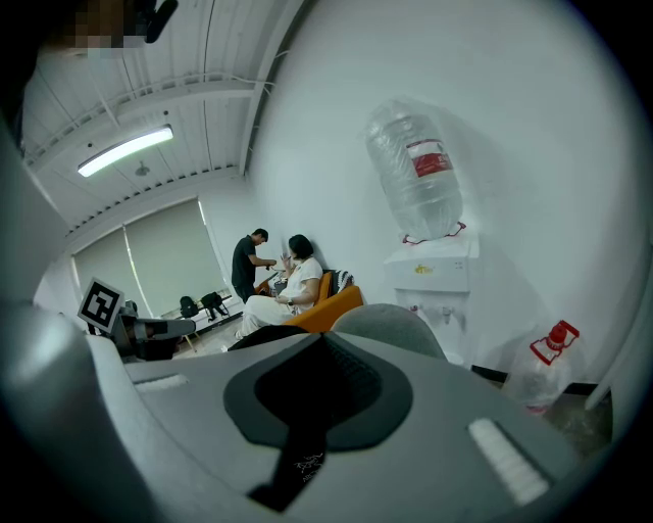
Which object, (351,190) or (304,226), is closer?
(351,190)

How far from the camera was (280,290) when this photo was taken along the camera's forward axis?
1.692m

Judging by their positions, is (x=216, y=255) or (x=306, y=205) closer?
(x=306, y=205)

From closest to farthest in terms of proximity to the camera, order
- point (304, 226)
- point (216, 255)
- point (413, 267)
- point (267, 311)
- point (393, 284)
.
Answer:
point (413, 267) → point (393, 284) → point (267, 311) → point (304, 226) → point (216, 255)

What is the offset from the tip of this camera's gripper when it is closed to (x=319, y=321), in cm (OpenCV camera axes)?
(-2.4, 35.5, 84.8)

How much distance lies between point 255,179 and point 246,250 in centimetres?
139.9

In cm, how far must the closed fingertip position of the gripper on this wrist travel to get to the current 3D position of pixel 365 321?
32.0

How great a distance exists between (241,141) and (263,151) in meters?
0.758

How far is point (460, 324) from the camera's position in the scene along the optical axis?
1.208ft

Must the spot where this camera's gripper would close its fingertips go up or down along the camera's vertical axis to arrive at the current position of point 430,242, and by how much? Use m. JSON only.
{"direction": "up", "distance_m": 0.103}

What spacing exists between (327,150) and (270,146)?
1.079m

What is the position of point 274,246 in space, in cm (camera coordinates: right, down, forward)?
(-82.5, -18.7, 250.4)

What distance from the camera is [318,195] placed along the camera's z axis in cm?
116.2

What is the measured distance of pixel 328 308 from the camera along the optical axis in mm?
993

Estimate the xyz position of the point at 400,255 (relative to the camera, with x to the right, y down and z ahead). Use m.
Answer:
(0.252, -0.007, 0.485)

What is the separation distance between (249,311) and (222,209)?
2254 millimetres

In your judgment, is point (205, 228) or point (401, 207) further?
point (205, 228)

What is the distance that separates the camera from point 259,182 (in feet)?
7.216

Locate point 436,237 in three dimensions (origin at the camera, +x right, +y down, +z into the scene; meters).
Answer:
(0.363, -0.067, 0.439)

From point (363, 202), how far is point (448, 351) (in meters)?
0.813

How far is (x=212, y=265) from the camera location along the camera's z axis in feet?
8.327

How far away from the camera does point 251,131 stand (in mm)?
1647

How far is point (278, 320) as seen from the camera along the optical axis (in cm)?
119.3

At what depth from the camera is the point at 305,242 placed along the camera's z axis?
1.420 m

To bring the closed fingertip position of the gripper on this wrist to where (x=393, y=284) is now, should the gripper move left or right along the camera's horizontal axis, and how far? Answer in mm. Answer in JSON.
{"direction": "right", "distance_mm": 244}

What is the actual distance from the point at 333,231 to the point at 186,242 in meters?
2.878

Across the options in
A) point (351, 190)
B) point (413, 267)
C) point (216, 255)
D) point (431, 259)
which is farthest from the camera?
point (216, 255)
